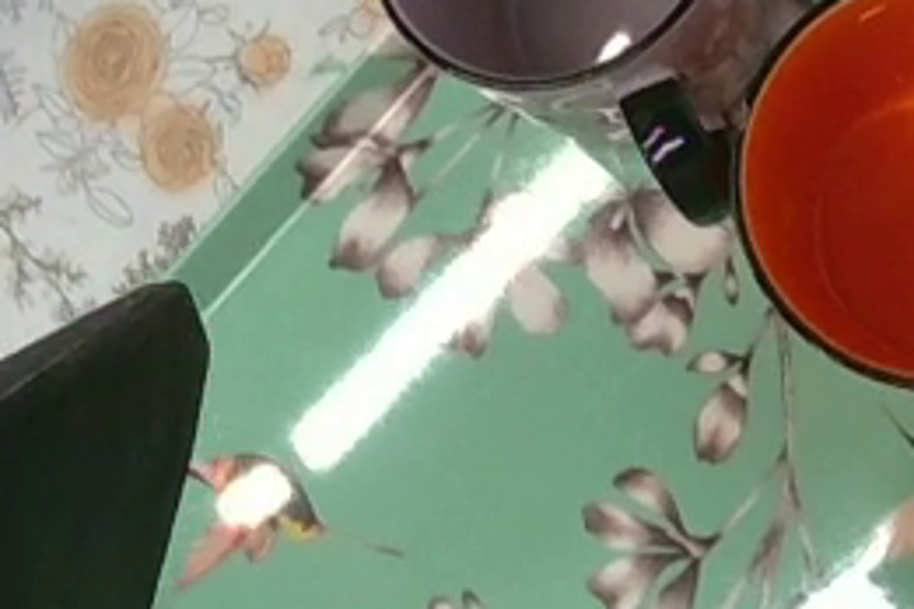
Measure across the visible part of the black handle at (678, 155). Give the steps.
Actual span ≈ 1.9 cm
Opposite edges: (651, 171), (724, 129)
Apparent span = √((724 − 651)² + (171 − 129)²) = 84 px
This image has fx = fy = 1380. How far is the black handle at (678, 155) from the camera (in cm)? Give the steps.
Depth = focal length × actual span / apparent span = 1380 × 1.9 / 84 = 31.2 cm
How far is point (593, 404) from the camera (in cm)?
37.9
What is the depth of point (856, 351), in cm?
28.1
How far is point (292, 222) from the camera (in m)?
0.417
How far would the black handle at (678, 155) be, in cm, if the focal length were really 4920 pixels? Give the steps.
Depth = focal length × actual span / apparent span = 4920 × 1.9 / 84 = 111.3 cm
